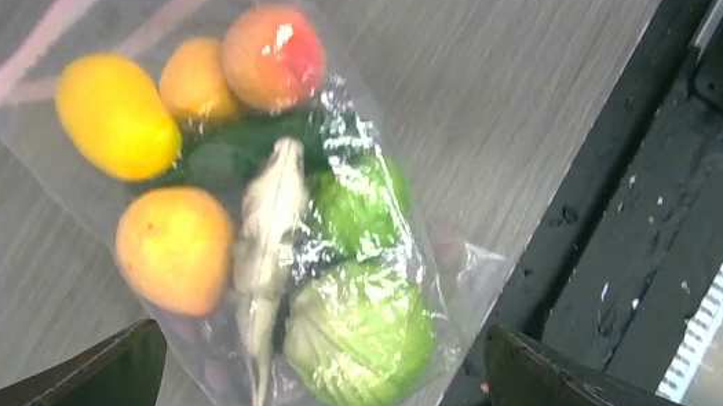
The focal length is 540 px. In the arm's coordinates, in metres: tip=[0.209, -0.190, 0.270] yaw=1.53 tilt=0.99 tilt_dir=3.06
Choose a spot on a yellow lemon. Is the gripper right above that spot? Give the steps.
Yellow lemon: pixel (114, 117)
Spot straight below the gripper: (311, 330)
Gap right in the picture ≈ -0.117 m
Gap up in the picture ≈ 0.125 m
Picture right, in the arm's axes = (cos(yaw), sin(yaw)) = (cos(1.53), sin(1.53)) = (0.041, 0.999)
Picture up, in the arm's axes = (-sin(yaw), cos(yaw)) = (-0.999, 0.041)
Move = gap right * picture right + gap up * picture up = -0.117 * (0.041, 0.999) + 0.125 * (-0.999, 0.041) = (-0.130, -0.112) m
New position = tip + move = (0.209, -0.190) + (-0.130, -0.112) = (0.079, -0.302) m
Length of the move = sqrt((-0.130)^2 + (-0.112)^2) = 0.172 m
Lined up (within 0.02 m)? 0.172 >= 0.02, so no
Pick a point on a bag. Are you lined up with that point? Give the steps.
Bag: pixel (179, 101)
Spot straight below the gripper: (311, 330)
Gap right in the picture ≈ -0.084 m
Gap up in the picture ≈ 0.144 m
Picture right, in the arm's axes = (cos(yaw), sin(yaw)) = (cos(1.53), sin(1.53)) = (0.041, 0.999)
Picture up, in the arm's axes = (-sin(yaw), cos(yaw)) = (-0.999, 0.041)
Move = gap right * picture right + gap up * picture up = -0.084 * (0.041, 0.999) + 0.144 * (-0.999, 0.041) = (-0.147, -0.078) m
New position = tip + move = (0.209, -0.190) + (-0.147, -0.078) = (0.062, -0.268) m
Length of the move = sqrt((-0.147)^2 + (-0.078)^2) = 0.166 m
Lined up (within 0.02 m)? 0.166 >= 0.02, so no
